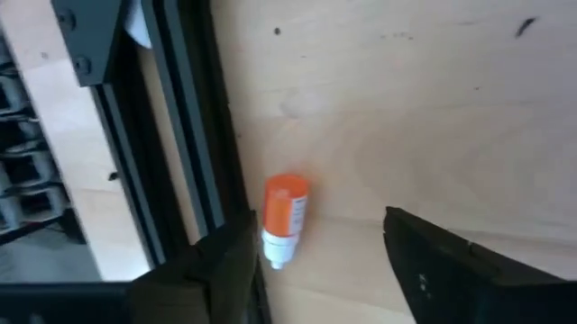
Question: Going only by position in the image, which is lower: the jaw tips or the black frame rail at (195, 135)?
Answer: the jaw tips

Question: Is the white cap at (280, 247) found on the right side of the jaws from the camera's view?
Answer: no

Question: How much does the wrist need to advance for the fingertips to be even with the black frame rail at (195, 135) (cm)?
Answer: 2.4cm

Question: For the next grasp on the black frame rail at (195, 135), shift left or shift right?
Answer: left

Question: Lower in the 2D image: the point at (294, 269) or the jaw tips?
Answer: the point at (294, 269)

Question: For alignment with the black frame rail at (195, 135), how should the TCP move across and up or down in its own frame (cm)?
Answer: 5.1cm to the left, 2.5cm up

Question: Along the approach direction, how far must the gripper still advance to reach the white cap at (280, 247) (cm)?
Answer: 0.9cm

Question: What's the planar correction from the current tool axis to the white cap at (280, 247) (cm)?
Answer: 1.4cm to the left, 2.0cm down

